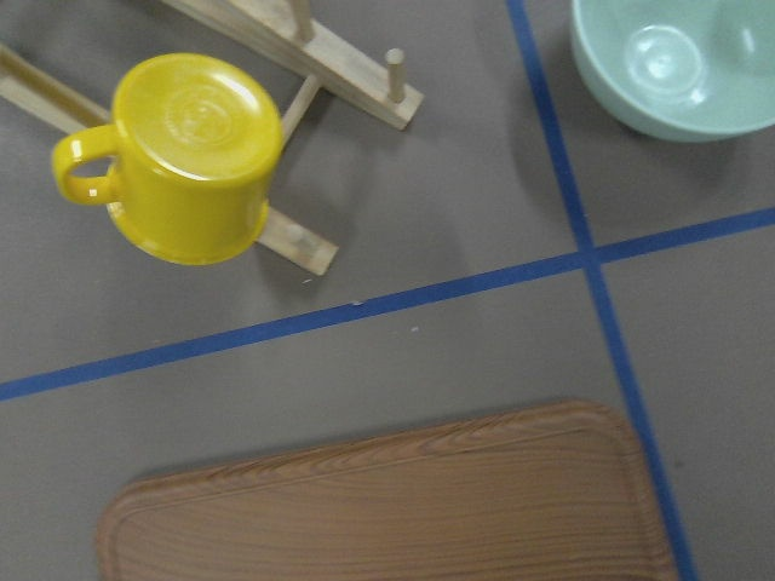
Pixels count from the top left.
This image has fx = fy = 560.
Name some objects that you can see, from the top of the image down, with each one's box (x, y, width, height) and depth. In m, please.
light green bowl: [572, 0, 203, 142]; 0.319 m
yellow mug: [52, 53, 230, 212]; 0.215 m
brown wooden tray: [97, 402, 580, 179]; 0.295 m

